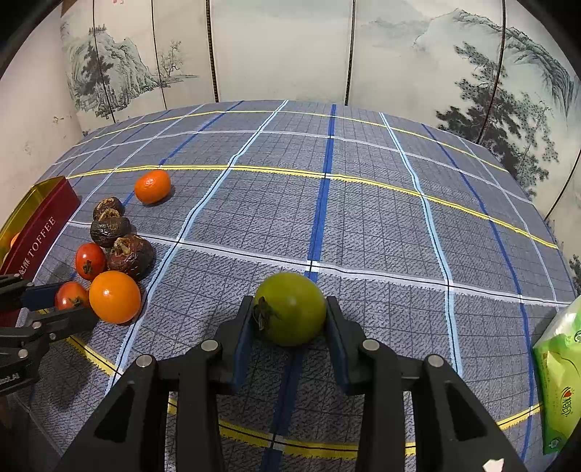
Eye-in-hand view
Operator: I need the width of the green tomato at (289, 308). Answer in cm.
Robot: 3 centimeters
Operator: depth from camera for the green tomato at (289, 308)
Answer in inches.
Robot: 4 inches
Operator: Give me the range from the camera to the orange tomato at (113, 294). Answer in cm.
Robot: 10 centimeters
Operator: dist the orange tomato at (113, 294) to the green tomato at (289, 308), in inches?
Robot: 4 inches
